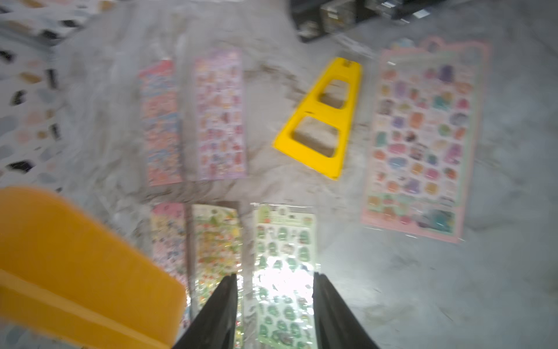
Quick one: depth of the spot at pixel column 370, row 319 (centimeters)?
23.9 centimeters
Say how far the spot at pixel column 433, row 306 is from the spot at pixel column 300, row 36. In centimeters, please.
32.6 centimeters
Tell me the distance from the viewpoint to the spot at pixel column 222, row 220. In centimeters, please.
32.3 centimeters
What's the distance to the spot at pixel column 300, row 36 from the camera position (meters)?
0.239 meters
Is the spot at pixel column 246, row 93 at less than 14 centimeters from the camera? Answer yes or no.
no
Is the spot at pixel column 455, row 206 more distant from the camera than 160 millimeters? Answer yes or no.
yes
